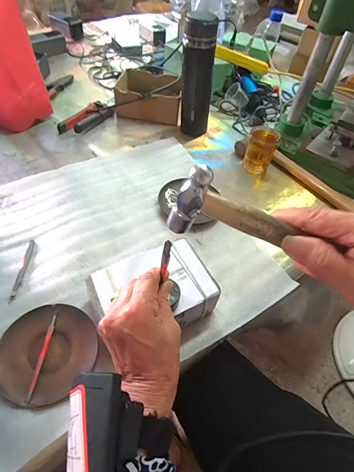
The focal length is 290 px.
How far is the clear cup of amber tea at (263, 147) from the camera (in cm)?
61.9
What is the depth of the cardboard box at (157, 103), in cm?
73.8
